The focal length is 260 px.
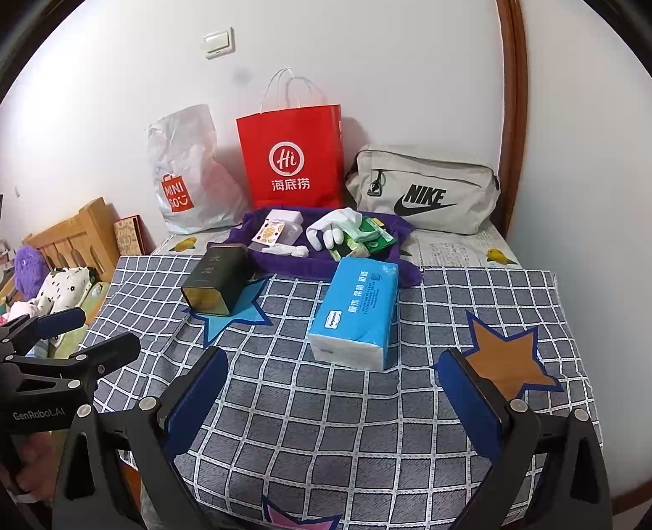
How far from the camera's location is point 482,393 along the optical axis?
6.9 centimetres

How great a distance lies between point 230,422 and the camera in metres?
0.247

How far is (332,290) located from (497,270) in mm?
309

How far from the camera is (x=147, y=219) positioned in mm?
817

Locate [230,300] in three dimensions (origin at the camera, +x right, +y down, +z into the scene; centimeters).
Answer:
(-15.2, 5.5, 38.7)

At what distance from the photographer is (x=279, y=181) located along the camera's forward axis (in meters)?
0.596

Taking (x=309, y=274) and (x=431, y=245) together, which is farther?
(x=431, y=245)

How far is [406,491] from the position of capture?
167mm

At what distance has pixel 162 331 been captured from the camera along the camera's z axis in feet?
1.181

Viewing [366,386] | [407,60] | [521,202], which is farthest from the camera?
[521,202]

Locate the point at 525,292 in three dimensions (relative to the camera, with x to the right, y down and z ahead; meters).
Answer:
(0.350, 0.045, 0.355)

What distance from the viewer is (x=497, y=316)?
33.4 centimetres

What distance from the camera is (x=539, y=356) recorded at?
25.4 centimetres

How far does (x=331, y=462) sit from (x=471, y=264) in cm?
42.0

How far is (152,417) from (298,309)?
0.333 m

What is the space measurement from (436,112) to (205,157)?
595 millimetres

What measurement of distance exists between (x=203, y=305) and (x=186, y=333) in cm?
5.5

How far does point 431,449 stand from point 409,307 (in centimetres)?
21.1

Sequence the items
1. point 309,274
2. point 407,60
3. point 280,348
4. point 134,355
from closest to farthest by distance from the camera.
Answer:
point 134,355 < point 280,348 < point 309,274 < point 407,60

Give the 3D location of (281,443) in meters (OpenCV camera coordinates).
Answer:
(-0.049, 0.189, 0.226)

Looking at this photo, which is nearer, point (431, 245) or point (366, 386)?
point (366, 386)

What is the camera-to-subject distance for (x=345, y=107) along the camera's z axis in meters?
0.584

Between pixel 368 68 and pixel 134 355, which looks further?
pixel 368 68
